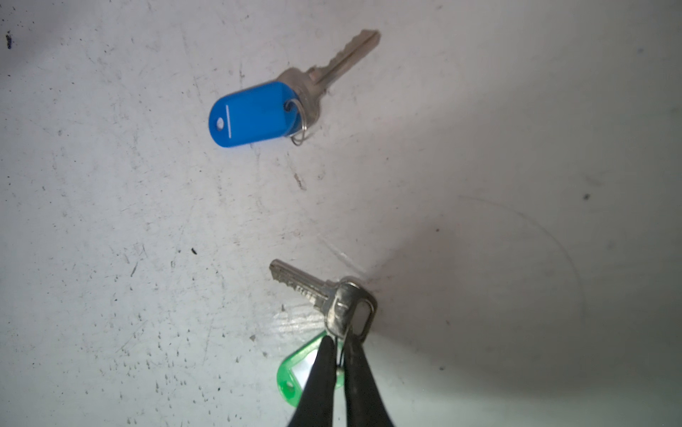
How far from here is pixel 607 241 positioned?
0.260 ft

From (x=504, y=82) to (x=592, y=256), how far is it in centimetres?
6.3

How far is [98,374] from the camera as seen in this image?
0.547ft

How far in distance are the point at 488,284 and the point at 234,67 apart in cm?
14.0

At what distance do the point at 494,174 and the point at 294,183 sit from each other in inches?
3.14

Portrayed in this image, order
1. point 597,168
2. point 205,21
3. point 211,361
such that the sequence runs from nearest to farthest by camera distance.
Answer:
point 597,168, point 205,21, point 211,361

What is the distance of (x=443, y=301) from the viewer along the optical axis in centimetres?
9.6

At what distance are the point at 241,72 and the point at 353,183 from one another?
0.236 ft

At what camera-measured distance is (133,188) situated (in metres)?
0.14

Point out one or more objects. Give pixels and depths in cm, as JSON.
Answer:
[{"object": "blue tag", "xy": [254, 114], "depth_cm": 10.6}]

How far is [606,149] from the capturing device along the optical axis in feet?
0.25

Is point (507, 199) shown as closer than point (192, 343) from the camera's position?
Yes

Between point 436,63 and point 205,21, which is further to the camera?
point 205,21

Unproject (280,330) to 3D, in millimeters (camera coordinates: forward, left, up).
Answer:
(120, 29, -56)

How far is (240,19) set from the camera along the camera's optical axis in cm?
10.9

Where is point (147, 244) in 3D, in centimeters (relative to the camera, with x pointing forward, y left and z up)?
(14.0, 11.2, -1.9)

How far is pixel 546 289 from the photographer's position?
86 mm

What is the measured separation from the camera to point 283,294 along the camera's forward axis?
0.12 metres
